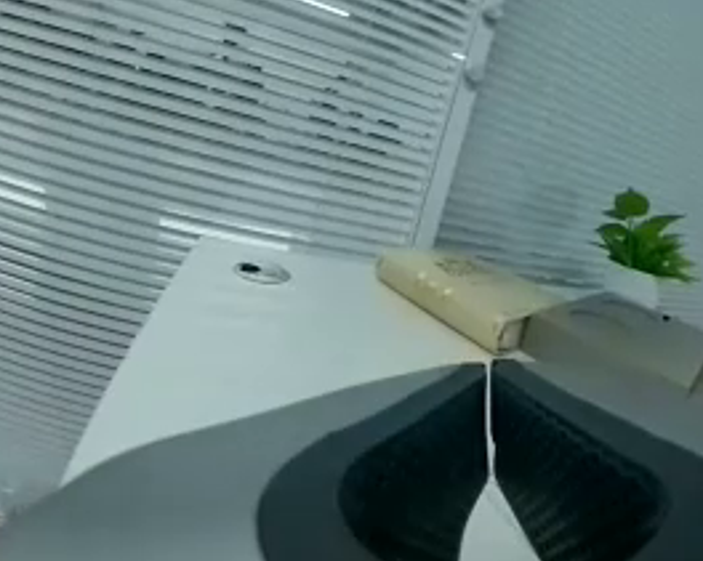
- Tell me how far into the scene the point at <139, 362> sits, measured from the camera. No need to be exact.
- 29 centimeters
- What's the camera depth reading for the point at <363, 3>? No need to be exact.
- 49 centimeters
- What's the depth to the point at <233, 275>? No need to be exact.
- 48 centimeters
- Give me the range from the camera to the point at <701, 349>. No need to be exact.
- 36 centimeters
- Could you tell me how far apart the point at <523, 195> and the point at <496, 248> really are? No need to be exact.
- 11 centimeters
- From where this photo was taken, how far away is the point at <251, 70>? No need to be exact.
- 52 centimeters
